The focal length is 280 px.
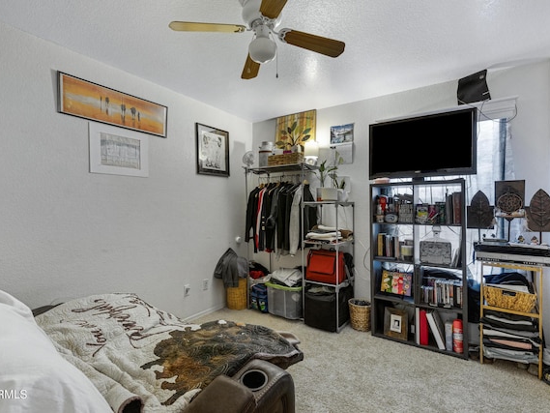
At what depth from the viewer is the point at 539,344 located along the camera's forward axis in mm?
2076

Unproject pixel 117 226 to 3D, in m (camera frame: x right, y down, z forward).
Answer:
(-1.40, 0.18, 2.44)

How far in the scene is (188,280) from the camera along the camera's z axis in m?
3.08

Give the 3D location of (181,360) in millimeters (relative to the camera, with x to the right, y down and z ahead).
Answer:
(-423, 691, 1244)

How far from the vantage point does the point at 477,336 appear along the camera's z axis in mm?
2546

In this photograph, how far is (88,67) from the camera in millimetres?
2240

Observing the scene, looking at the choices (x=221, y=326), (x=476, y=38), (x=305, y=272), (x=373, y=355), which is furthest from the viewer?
(x=305, y=272)

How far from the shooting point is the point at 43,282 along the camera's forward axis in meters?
1.98

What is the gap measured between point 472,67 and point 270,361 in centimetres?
286

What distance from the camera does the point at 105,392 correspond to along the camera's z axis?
3.26ft

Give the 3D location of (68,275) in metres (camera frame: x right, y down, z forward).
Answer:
(-1.59, 0.53, 2.11)

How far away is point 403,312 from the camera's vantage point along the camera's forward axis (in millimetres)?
2710

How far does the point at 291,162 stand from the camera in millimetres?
3153

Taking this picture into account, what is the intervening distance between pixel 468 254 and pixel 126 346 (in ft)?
9.39

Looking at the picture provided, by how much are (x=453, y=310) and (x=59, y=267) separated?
3195 millimetres

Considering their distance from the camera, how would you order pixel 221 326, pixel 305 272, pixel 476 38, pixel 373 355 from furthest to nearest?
1. pixel 305 272
2. pixel 373 355
3. pixel 476 38
4. pixel 221 326

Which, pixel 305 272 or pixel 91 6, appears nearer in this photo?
pixel 91 6

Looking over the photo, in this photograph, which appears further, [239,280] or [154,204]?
[239,280]

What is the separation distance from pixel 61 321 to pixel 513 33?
351cm

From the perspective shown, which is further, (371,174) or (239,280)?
(239,280)

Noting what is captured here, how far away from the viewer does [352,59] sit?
2313 millimetres

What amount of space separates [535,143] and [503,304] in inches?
53.8

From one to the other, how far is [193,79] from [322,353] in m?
2.78
